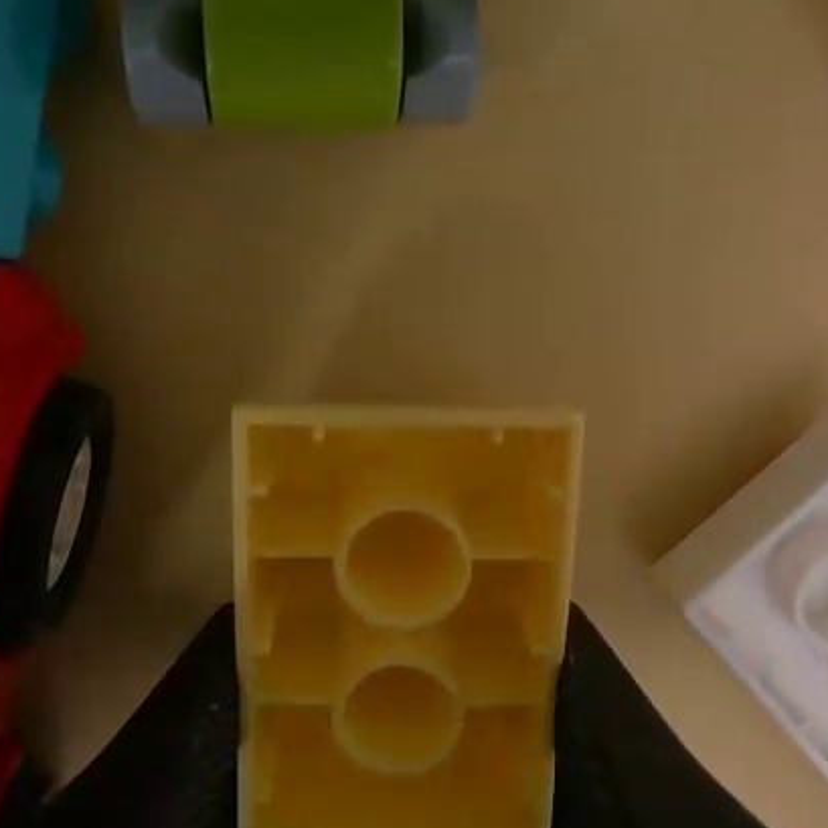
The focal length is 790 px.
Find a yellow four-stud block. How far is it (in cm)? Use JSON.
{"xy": [407, 537], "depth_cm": 7.8}
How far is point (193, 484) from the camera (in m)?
0.097
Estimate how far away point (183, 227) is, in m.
0.091
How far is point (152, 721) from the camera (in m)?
0.065
